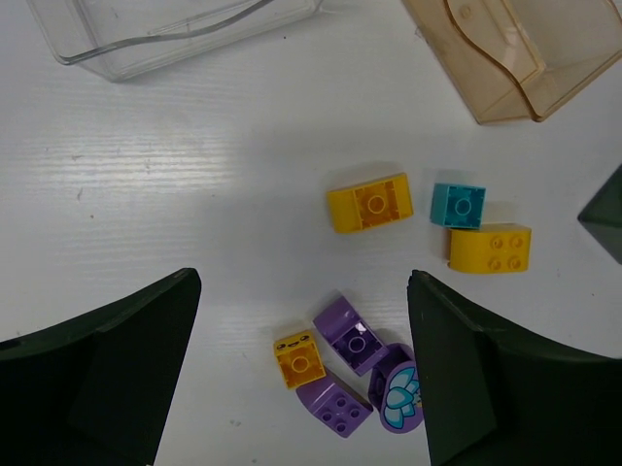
<question>Measuring how far the small yellow lego seen at (496, 248) is from the purple brick seen at (340, 324), with the tape's end hooked on the purple brick seen at (340, 324), which way does the tape run across the photo: left or right?
[A] left
[B] right</question>
<answer>B</answer>
<question>Is it accurate to tell a viewer of this photo that the small yellow lego seen at (496, 248) sits on the right side of the yellow brick seen at (379, 203)?
[A] no
[B] yes</question>
<answer>B</answer>
<question>A graduated filter darkens the photo progressively toward its top edge. Which of the purple brick seen at (340, 324) or the small yellow lego seen at (496, 248) gets darkened more?
[A] the purple brick
[B] the small yellow lego</question>
<answer>B</answer>
